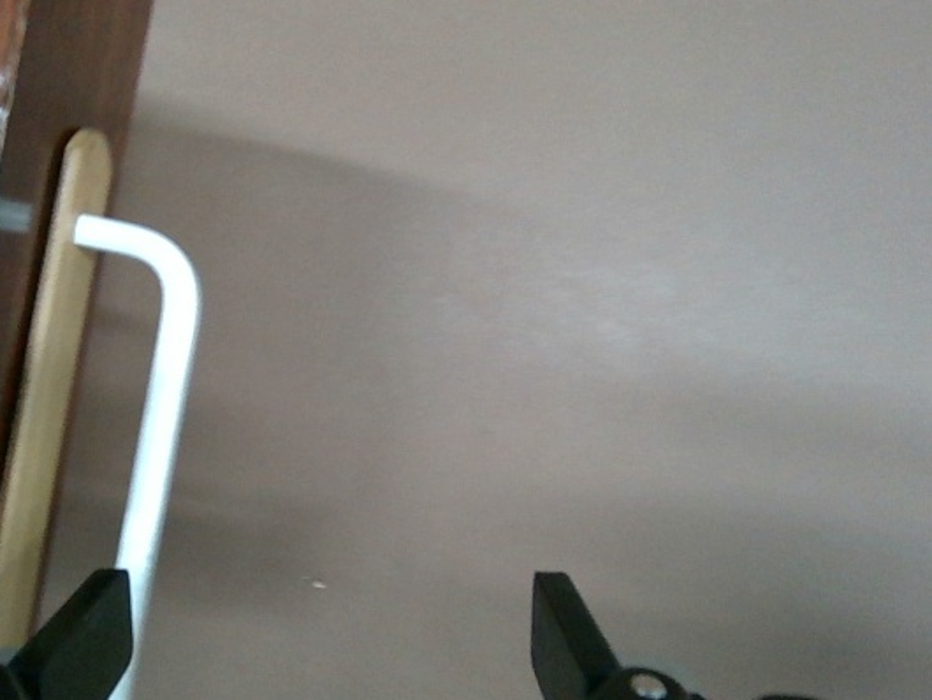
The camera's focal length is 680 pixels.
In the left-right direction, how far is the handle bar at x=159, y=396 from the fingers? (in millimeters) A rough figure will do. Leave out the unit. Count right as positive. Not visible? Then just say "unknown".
-41
